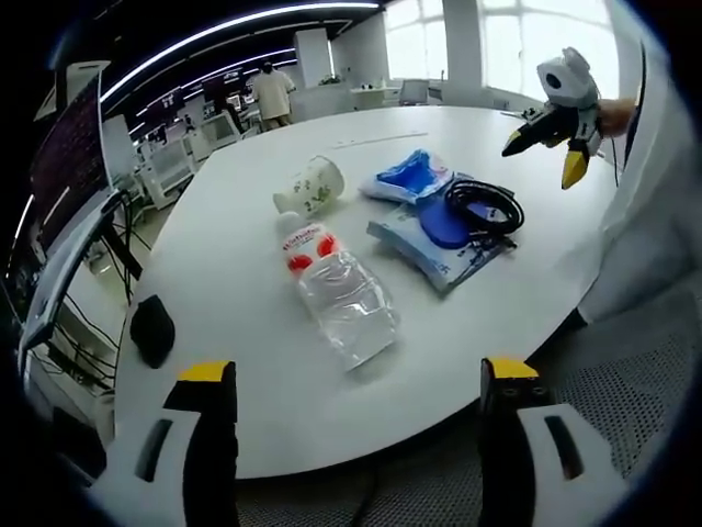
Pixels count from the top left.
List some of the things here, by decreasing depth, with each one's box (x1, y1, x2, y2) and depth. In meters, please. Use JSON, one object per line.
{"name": "blue plastic package", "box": [360, 149, 453, 204], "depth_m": 0.325}
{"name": "white paper cup", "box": [273, 156, 344, 217], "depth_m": 0.280}
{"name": "black coiled cable", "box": [445, 179, 524, 247], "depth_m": 0.280}
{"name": "blue tissue pack", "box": [366, 192, 506, 294], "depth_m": 0.211}
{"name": "clear plastic bottle", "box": [276, 212, 398, 371], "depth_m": 0.161}

